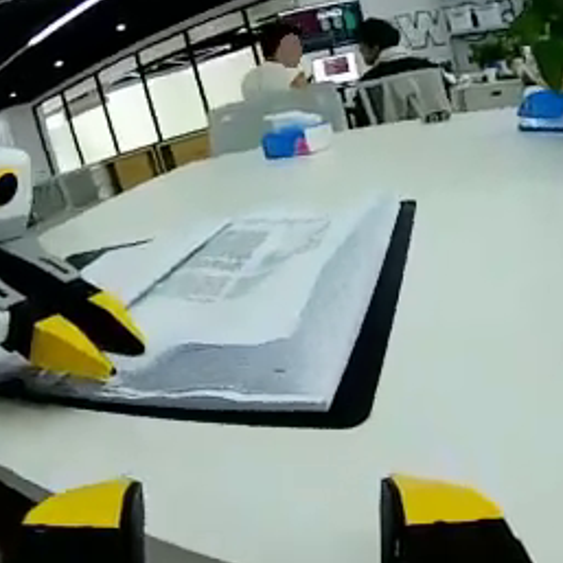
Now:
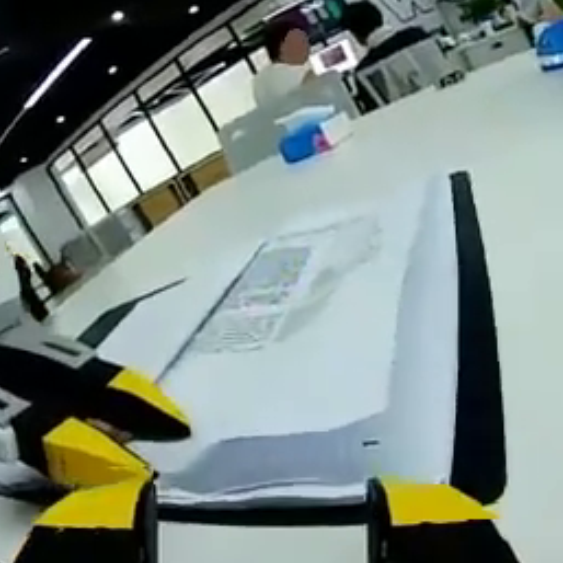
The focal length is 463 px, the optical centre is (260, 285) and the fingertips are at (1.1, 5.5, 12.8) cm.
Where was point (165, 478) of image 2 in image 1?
[121, 376]
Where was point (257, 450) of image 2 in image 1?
[195, 361]
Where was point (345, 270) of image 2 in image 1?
[287, 256]
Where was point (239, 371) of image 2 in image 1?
[191, 314]
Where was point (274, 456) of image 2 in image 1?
[208, 367]
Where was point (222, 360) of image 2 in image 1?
[178, 304]
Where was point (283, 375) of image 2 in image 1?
[223, 322]
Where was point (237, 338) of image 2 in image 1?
[193, 290]
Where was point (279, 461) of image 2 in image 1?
[211, 371]
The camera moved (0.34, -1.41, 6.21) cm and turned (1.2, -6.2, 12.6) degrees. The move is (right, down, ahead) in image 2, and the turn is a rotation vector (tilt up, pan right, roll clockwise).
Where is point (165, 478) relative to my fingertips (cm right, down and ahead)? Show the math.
In image 1: (121, 376)
Lens distortion: too large to triangulate
Depth ≈ 18.9 cm
Right of the camera ≈ -4.2 cm
Down from the camera ≈ 8.5 cm
Offset = (right, down, depth) - fingertips = (-4.2, 8.5, 18.9) - (1.1, 5.5, 12.8) = (-5.3, 3.0, 6.1) cm
Would the fingertips close on that exact spot? no
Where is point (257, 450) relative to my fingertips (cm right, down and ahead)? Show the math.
In image 1: (195, 361)
Lens distortion: small
Without the rotation = (195, 361) rotated by (-1.2, 6.2, -12.6) degrees = (264, 377)
Disparity in y = 377 - 450 = -73 px
Pixels from centre = 377 - 285 = 92 px
Depth = (focal length * move down - pixels from centre * move ahead) / disparity = (463 * (-1.41) - 92 * 6.21) / (-73) = (-652.83 - 571.32) / (-73) = -1224.15 / (-73) = 16.8 cm
Right of the camera ≈ -0.1 cm
Down from the camera ≈ 6.2 cm
Offset = (right, down, depth) - fingertips = (-0.1, 6.2, 16.8) - (1.1, 5.5, 12.8) = (-1.2, 0.7, 4.0) cm
Would the fingertips close on that exact spot? no
